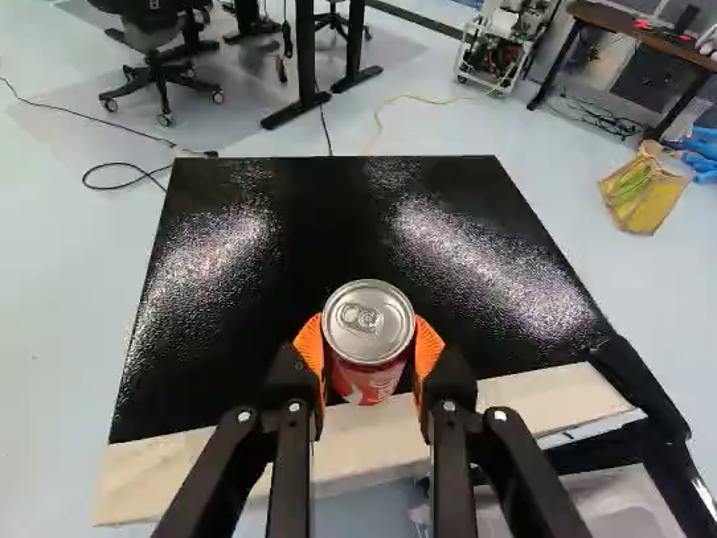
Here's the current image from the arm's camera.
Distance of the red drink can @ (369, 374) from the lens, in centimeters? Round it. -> 18 centimeters
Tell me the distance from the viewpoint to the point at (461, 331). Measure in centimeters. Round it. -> 31 centimeters
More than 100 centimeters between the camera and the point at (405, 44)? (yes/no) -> Yes
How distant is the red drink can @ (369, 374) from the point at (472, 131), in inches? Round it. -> 94 inches
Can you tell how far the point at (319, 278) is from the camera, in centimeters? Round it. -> 33 centimeters
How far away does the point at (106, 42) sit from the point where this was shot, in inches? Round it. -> 92 inches
